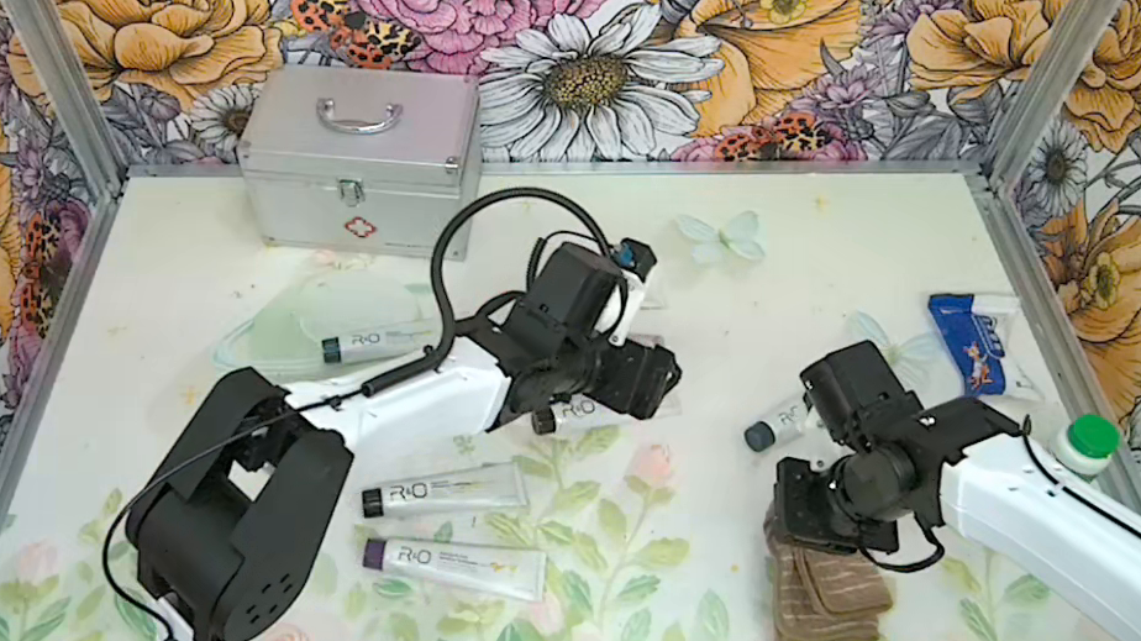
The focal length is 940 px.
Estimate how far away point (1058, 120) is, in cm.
116.3
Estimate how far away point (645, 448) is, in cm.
98.0
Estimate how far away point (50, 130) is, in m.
1.136
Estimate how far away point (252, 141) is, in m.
1.050
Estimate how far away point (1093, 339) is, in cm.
109.7
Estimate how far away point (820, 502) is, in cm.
75.9
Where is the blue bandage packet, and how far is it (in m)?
(977, 347), 1.021 m
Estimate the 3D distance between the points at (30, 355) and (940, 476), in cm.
96.6
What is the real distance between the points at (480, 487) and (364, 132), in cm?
42.0
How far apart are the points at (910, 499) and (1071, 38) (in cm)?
72.9
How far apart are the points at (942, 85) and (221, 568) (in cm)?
104.0
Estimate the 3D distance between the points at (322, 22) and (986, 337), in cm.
82.8
